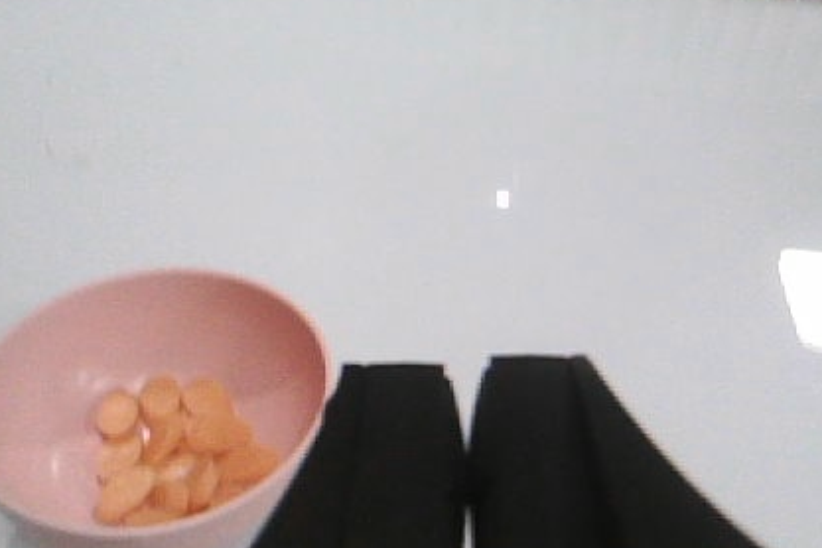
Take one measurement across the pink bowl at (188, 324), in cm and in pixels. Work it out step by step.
Physical size ≈ 12.8 cm
Opposite edges: (59, 547), (222, 274)
Apparent size = √((222 − 59)² + (547 − 274)²) = 318 px
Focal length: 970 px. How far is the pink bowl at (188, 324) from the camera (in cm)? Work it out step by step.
Depth = focal length × physical size / apparent size = 970 × 12.8 / 318 = 39.0 cm
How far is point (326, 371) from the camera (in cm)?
37.5
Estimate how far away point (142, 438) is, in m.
0.411
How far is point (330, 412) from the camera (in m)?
0.103
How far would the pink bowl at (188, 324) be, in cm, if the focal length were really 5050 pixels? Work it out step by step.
Depth = focal length × physical size / apparent size = 5050 × 12.8 / 318 = 203.3 cm
